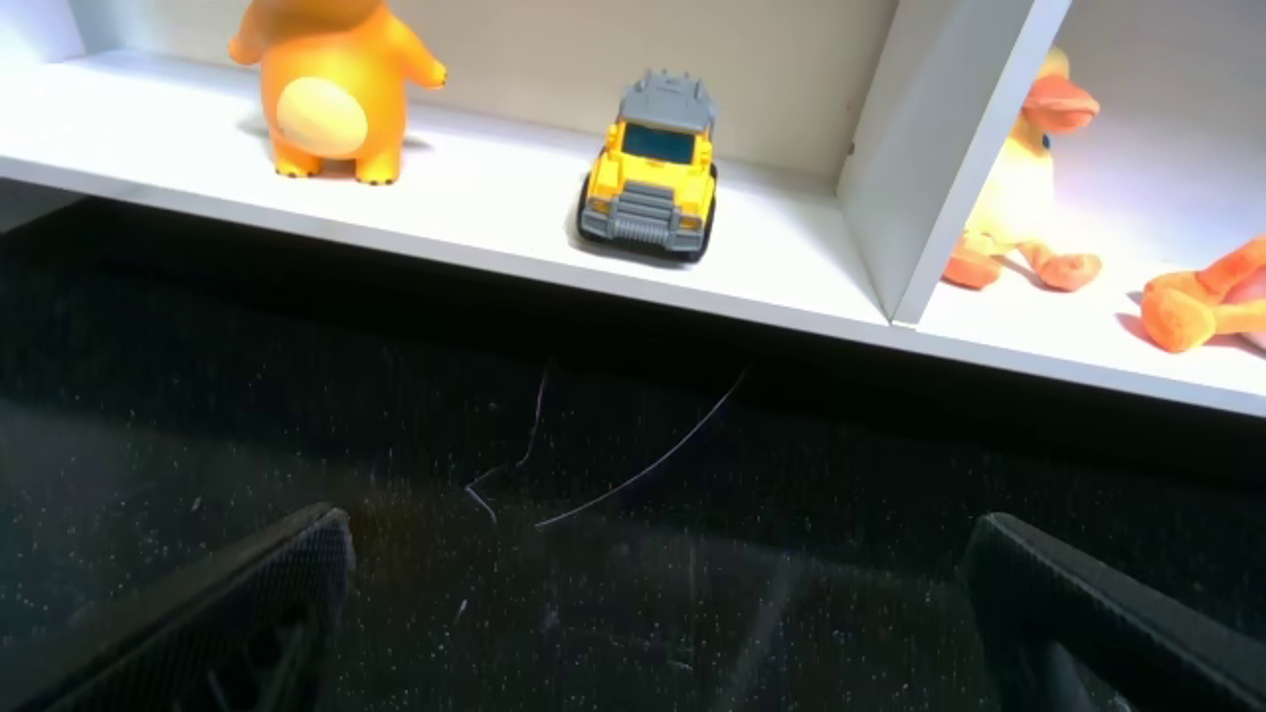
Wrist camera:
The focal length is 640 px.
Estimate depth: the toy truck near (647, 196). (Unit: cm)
~28.1 cm
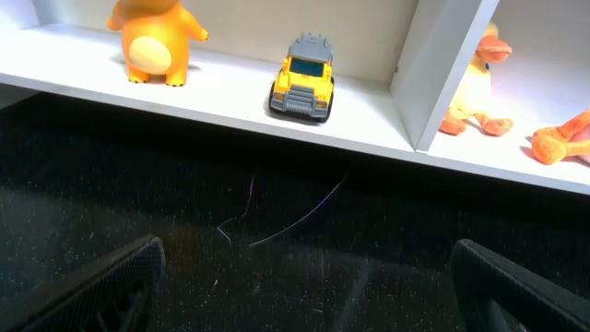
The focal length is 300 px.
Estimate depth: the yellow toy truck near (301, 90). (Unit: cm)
~28.3 cm
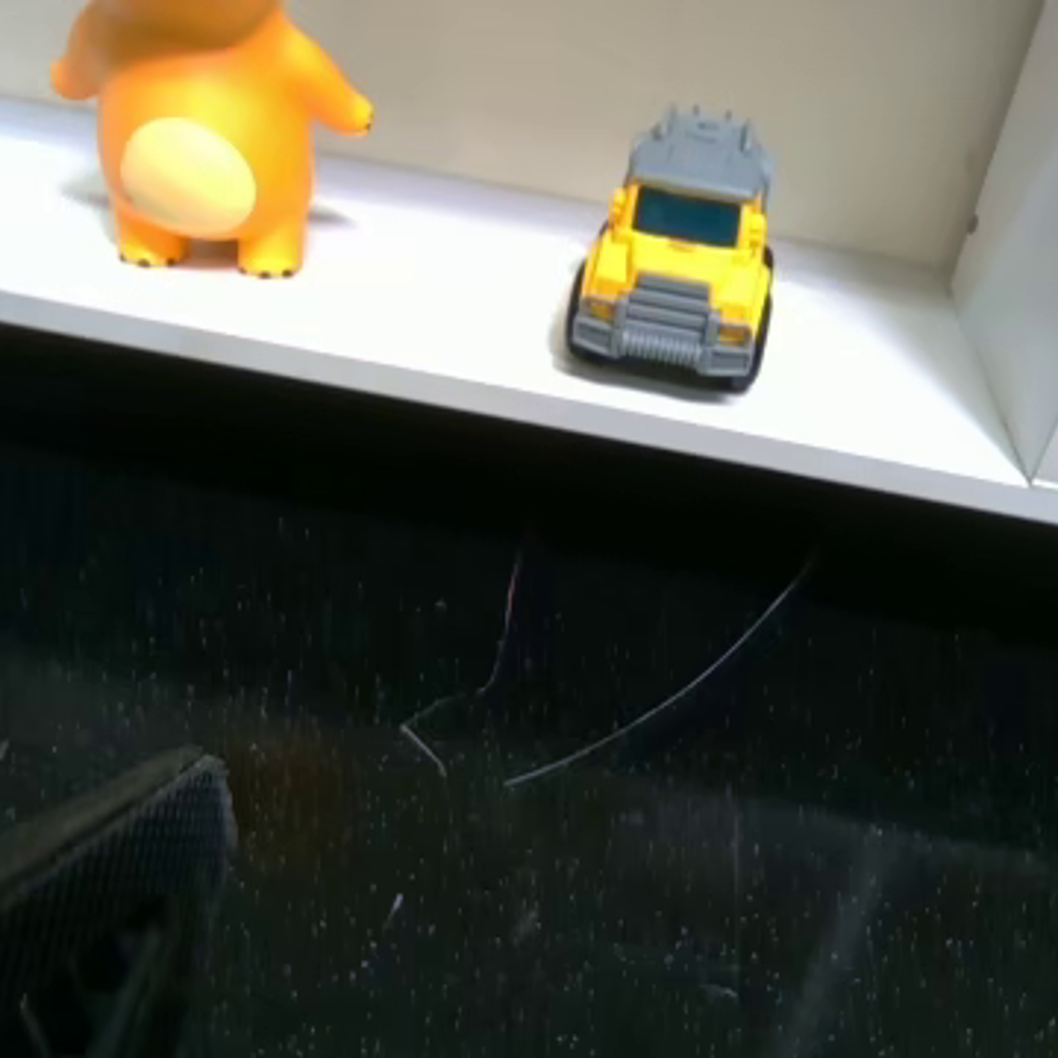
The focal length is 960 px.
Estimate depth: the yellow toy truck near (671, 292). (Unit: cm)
~28.3 cm
